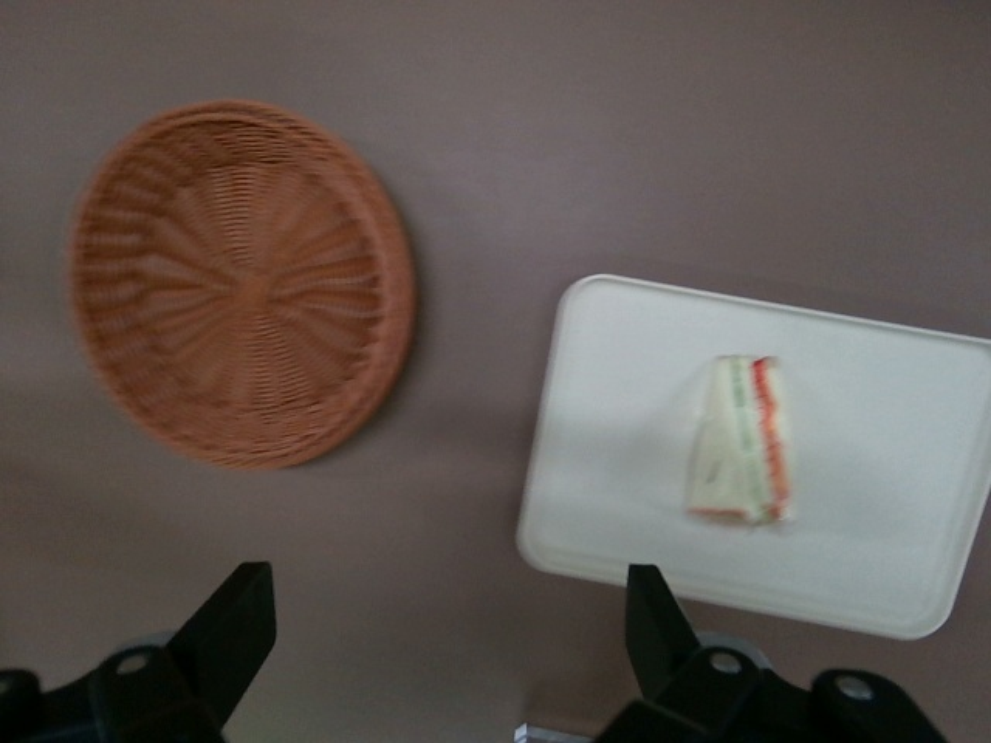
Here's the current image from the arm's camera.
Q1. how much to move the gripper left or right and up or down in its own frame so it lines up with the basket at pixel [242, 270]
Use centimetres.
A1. Left: 21.0 centimetres; up: 8.7 centimetres.

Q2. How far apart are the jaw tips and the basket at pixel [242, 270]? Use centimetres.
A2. ~44.1 centimetres.

